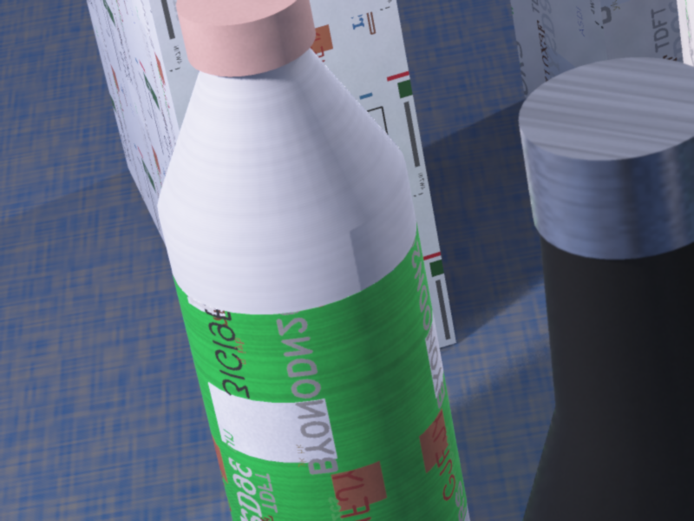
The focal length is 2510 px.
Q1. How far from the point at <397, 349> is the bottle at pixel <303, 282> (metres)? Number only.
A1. 0.034

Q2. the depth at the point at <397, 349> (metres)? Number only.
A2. 0.598

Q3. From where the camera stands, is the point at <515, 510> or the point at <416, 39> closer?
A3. point at <515, 510>

